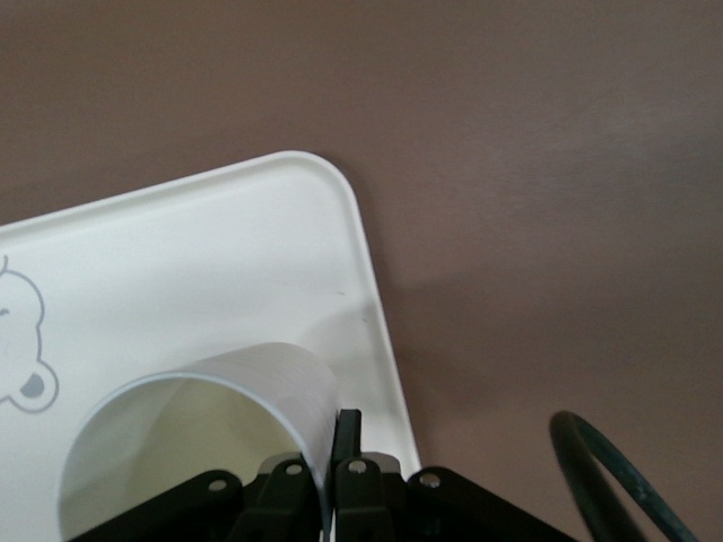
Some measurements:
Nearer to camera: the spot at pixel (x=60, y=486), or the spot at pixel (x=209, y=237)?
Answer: the spot at pixel (x=60, y=486)
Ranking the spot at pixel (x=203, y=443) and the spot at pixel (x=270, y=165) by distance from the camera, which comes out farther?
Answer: the spot at pixel (x=270, y=165)
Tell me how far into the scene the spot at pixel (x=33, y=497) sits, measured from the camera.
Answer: 252 millimetres
